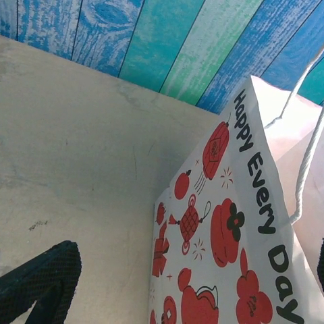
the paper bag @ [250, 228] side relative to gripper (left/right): Right.
